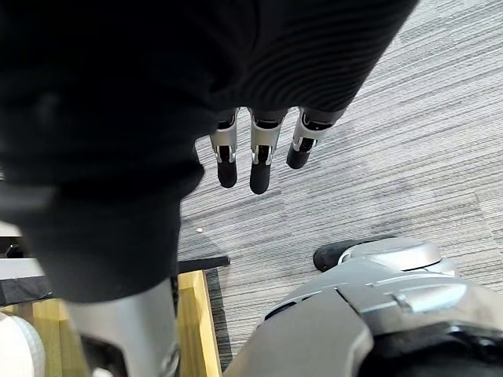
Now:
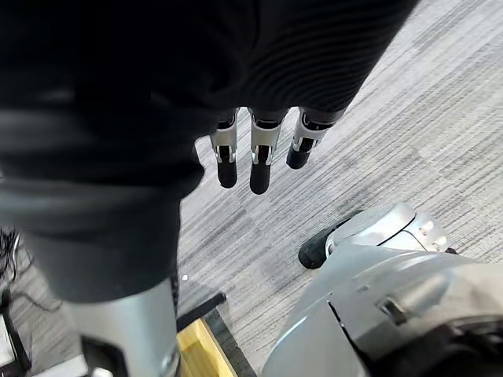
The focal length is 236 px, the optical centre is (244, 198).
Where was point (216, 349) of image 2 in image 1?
[205, 301]
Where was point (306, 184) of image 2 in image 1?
[351, 190]
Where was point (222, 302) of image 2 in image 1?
[225, 266]
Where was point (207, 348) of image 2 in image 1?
[198, 297]
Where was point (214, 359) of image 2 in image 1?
[200, 308]
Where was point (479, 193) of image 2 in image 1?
out of view
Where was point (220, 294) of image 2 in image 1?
[226, 257]
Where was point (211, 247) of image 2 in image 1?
[234, 212]
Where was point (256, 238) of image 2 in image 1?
[280, 222]
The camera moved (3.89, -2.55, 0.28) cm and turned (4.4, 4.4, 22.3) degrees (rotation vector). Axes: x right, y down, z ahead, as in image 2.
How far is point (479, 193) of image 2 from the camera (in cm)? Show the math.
In image 1: out of view, so can't triangulate
Depth ~ 43.7 cm
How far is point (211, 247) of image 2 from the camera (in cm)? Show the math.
In image 1: (234, 212)
Lens distortion: small
Corrected for the turn = (234, 212) rotated by (-4.4, -4.4, -22.3) degrees = (226, 236)
Parallax in x = 226 - 211 = 15 px
Pixels from centre = 226 - 244 = -18 px
Depth = (focal length * move right - pixels from centre * move ahead) / parallax = (236 * 3.89 - (-18) * 0.28) / 15 = (918.04 - (-5.04)) / 15 = 923.08 / 15 = 61.5 cm
